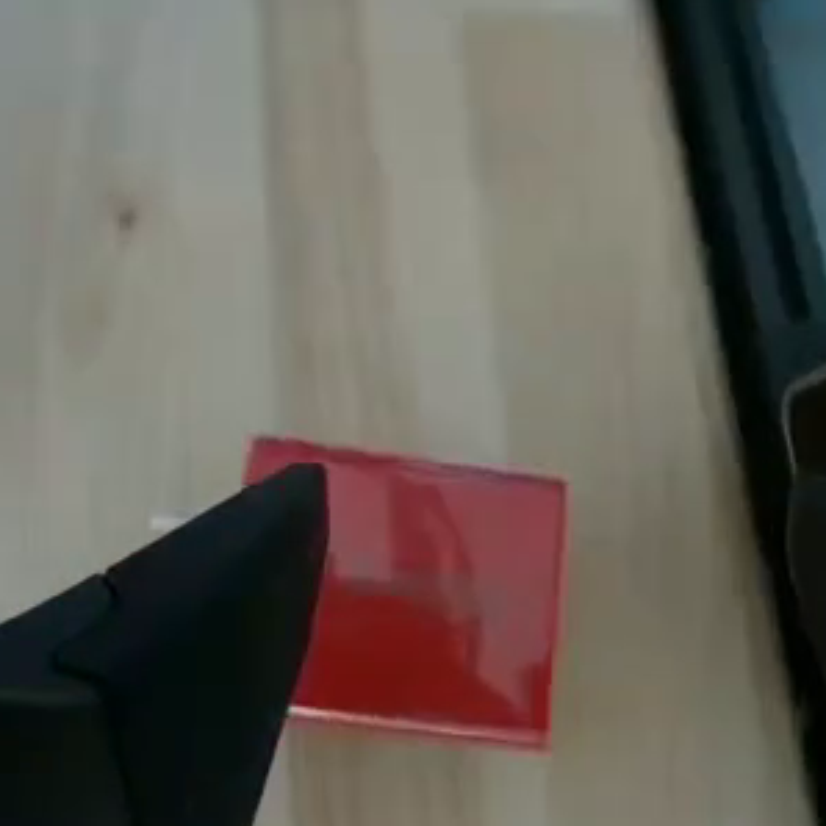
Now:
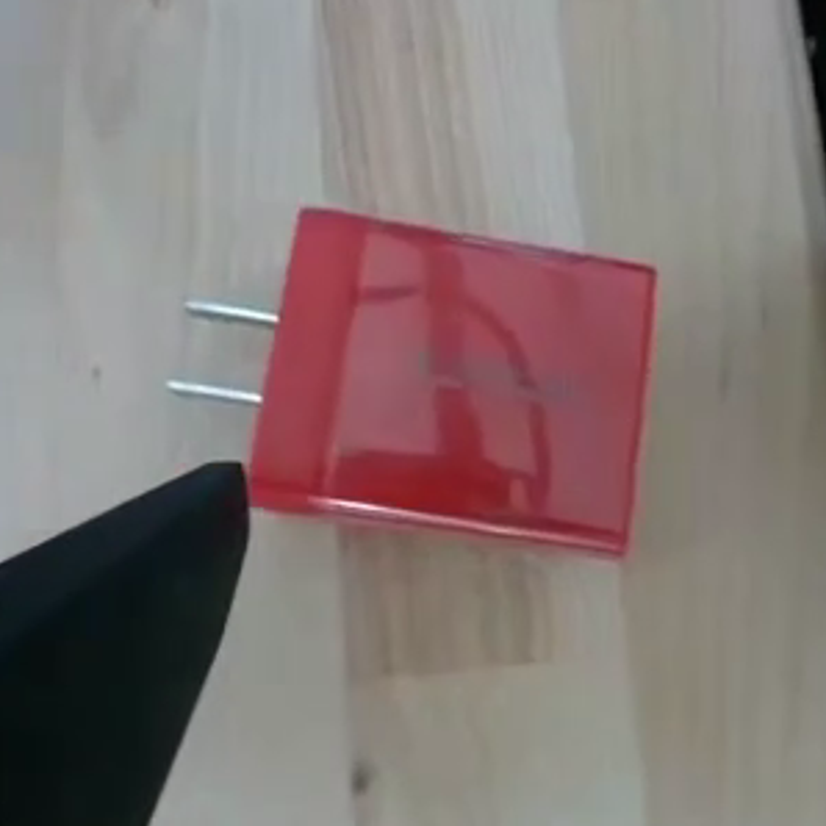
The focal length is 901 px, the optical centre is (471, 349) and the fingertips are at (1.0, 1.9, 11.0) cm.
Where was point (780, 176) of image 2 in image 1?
[680, 373]
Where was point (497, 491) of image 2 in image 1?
[435, 693]
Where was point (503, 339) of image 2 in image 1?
[436, 552]
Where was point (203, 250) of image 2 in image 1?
[167, 464]
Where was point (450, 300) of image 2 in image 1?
[389, 518]
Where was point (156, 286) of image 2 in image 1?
[122, 500]
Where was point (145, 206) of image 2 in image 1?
[114, 425]
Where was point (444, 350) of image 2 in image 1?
[385, 564]
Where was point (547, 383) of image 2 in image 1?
[474, 591]
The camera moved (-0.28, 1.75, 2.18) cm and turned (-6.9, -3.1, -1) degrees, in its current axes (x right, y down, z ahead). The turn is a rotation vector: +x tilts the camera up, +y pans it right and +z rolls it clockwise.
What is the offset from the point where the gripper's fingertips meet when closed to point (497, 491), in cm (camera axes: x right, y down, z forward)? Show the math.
Same point in image 1: (435, 693)
Lens distortion: small
With the camera's turn undone = (435, 693) rotated by (6.9, 3.1, 1) degrees = (479, 573)
Parallax in y = 573 - 491 = 82 px
Pixels from centre = 573 - 349 = 224 px
Depth = (focal length * move down - pixels from centre * move ahead) / parallax = (901 * 1.75 - 224 * 2.18) / 82 = (1576.75 - 488.32) / 82 = 1088.43 / 82 = 13.3 cm
Right of the camera = (x - centre x) * depth / focal length = (497 - 471) * 13.3 / 901 = 0.4 cm
Down from the camera = (y - centre y) * depth / focal length = (491 - 349) * 13.3 / 901 = 2.1 cm
From the fingertips = (right, down, depth) - fingertips = (0.4, 2.1, 13.3) - (1.0, 1.9, 11.0) = (-0.6, 0.2, 2.3) cm
Is that point where the fingertips would close? no
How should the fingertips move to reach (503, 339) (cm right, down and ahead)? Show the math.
Same point in image 1: (436, 552)
Lens distortion: small
With the camera's turn undone = (436, 552) rotated by (6.9, 3.1, 1) degrees = (482, 440)
Parallax in y = 440 - 339 = 101 px
Pixels from centre = 440 - 349 = 91 px
Depth = (focal length * move down - pixels from centre * move ahead) / parallax = (901 * 1.75 - 91 * 2.18) / 101 = (1576.75 - 198.38) / 101 = 1378.37 / 101 = 13.6 cm
Right of the camera = (x - centre x) * depth / focal length = (503 - 471) * 13.6 / 901 = 0.5 cm
Down from the camera = (y - centre y) * depth / focal length = (339 - 349) * 13.6 / 901 = -0.2 cm
From the fingertips = (right, down, depth) - fingertips = (0.5, -0.2, 13.6) - (1.0, 1.9, 11.0) = (-0.5, -2.1, 2.6) cm
Is that point where the fingertips would close? no
